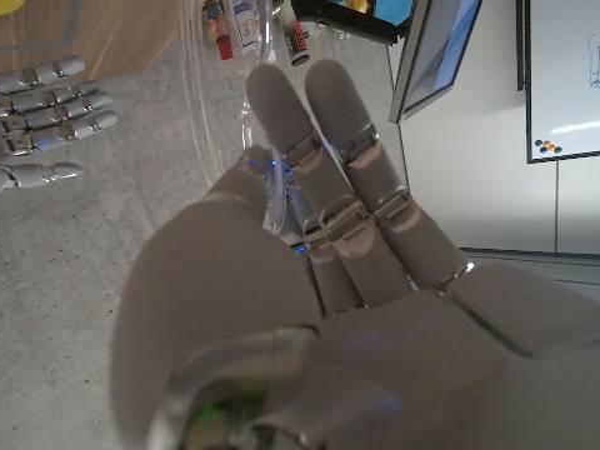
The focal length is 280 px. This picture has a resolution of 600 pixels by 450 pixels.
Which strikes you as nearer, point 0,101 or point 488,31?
point 0,101

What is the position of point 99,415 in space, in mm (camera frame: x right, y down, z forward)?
(-598, 522, 766)

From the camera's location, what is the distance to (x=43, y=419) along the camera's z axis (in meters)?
0.678

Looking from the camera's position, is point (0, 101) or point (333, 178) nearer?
point (333, 178)

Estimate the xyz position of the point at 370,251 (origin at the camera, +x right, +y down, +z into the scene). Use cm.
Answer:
(2.5, 0.9, 10.1)

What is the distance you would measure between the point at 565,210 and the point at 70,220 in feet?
8.269

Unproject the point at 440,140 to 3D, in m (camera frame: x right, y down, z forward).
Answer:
(1.014, -0.559, 2.110)

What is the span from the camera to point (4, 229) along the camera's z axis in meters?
0.637

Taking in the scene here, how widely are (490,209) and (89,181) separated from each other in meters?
2.363

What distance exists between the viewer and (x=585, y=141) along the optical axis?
1.488 meters

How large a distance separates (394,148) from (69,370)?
2.199 metres

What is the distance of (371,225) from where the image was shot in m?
0.102

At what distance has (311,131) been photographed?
0.104 metres

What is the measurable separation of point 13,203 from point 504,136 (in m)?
2.392

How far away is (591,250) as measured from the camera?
181.8cm

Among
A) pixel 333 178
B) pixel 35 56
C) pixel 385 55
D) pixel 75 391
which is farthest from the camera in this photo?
pixel 385 55

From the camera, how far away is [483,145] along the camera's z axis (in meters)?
1.960

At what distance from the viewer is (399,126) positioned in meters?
2.255

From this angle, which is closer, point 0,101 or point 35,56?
point 0,101

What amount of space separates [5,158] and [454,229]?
2533mm

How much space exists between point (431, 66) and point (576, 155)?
137.4 cm

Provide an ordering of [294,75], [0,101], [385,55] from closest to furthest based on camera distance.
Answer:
[0,101] → [294,75] → [385,55]

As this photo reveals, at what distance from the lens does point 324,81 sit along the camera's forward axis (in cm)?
9.6
